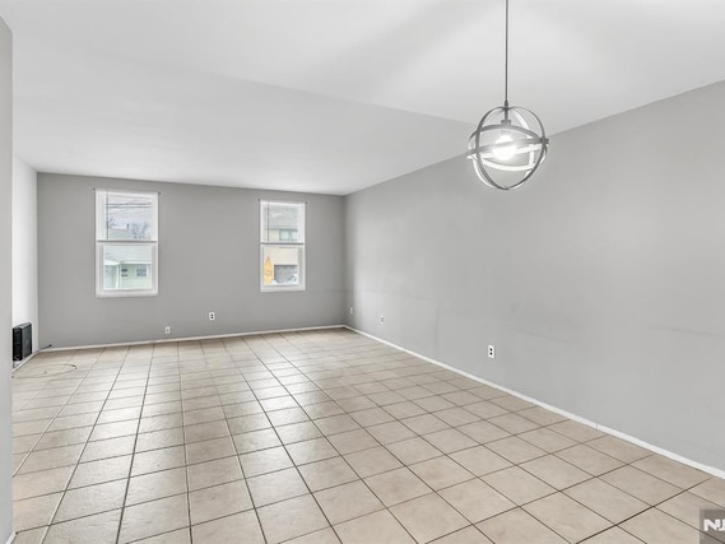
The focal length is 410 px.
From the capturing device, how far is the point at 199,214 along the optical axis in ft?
21.1

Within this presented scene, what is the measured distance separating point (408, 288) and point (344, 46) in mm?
3761

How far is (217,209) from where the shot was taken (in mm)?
6538

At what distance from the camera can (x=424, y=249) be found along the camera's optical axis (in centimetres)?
520

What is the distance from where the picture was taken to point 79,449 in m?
2.85

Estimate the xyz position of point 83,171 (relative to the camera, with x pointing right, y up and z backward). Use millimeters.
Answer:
(-3682, 1329, -5501)

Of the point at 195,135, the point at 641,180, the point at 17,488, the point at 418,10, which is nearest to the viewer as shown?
the point at 418,10

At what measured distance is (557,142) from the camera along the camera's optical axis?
3475 millimetres

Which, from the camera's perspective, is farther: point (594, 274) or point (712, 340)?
point (594, 274)

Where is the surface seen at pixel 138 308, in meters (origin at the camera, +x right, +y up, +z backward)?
(-3.30, -0.55, -6.12)

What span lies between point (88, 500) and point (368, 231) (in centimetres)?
501

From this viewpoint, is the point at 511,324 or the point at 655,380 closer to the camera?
the point at 655,380

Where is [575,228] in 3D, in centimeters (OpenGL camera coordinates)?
(175, 36, -331)

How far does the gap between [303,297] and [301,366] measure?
2.42 meters

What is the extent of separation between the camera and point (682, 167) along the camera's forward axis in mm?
2626

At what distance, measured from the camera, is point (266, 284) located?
6.98m

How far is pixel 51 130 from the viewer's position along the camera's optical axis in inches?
149

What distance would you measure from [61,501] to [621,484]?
3.15 meters

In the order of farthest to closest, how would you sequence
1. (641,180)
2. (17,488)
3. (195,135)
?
(195,135) → (641,180) → (17,488)

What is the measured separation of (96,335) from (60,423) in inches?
118

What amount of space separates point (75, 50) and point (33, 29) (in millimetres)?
227

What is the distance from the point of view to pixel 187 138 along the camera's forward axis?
12.9 ft
